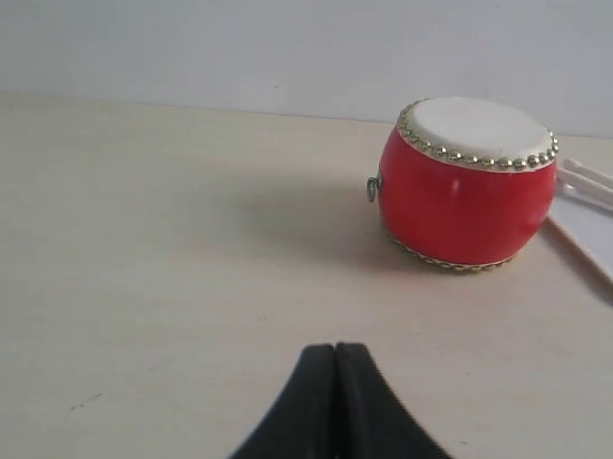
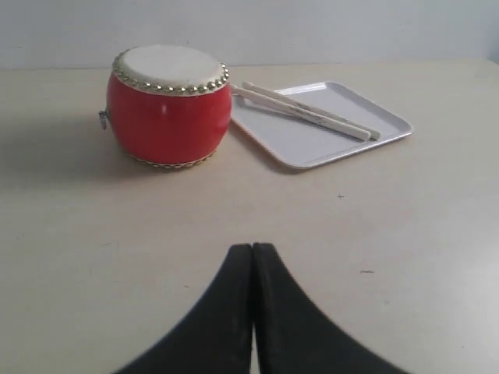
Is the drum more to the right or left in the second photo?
left
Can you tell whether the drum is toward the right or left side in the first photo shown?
right
